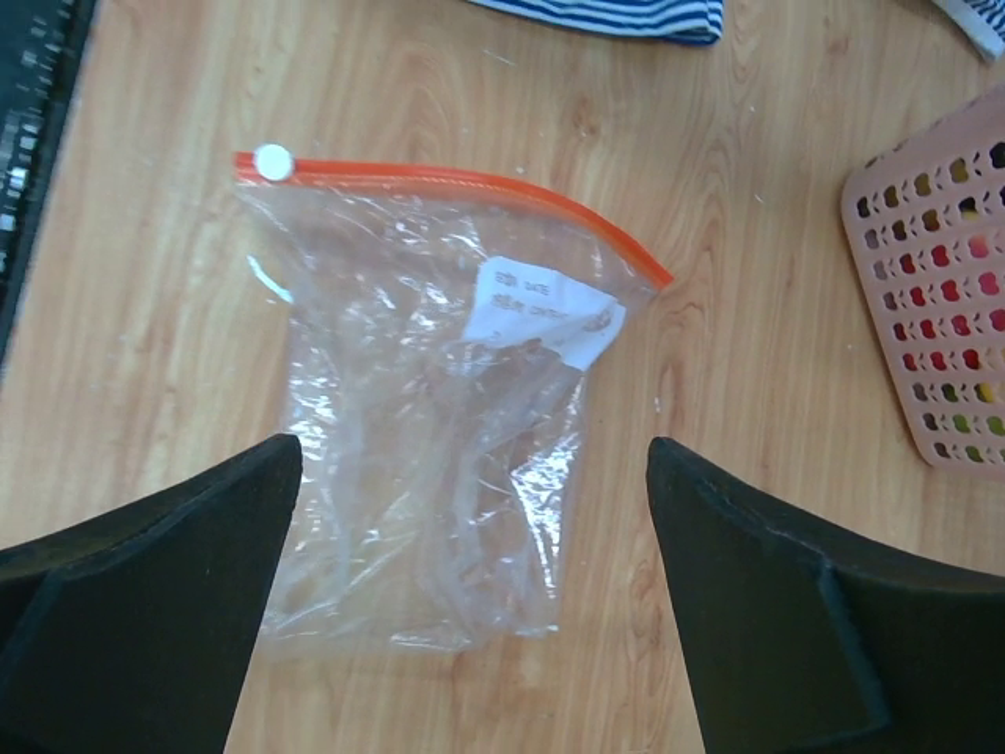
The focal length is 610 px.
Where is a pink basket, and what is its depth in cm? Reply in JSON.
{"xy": [922, 211], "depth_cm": 37.3}
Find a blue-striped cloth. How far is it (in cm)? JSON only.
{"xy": [685, 27], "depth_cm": 38.8}
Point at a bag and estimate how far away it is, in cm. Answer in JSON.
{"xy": [427, 391], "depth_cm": 34.9}
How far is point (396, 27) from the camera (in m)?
0.357
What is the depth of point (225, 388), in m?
0.319
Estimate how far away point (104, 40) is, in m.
0.313
